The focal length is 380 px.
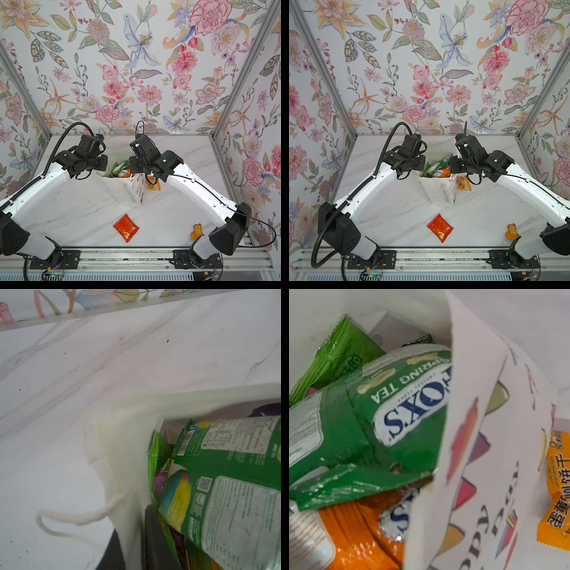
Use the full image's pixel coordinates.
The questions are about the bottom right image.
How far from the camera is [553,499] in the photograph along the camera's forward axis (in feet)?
1.123

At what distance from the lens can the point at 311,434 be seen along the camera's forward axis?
0.482ft

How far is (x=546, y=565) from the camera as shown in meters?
0.348

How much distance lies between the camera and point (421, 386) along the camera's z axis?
0.469ft

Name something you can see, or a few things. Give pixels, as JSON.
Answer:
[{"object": "green chips bag", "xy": [337, 358]}]

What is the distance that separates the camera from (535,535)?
0.352 meters

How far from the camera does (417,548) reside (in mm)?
87

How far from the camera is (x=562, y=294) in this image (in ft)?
1.226
